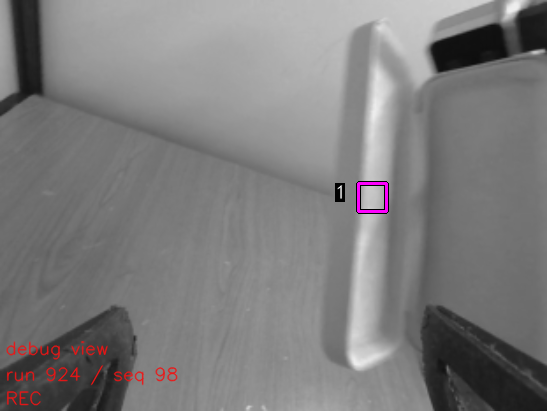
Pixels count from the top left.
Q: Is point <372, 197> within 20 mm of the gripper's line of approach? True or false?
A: False
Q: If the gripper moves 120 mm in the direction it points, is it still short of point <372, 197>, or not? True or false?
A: False
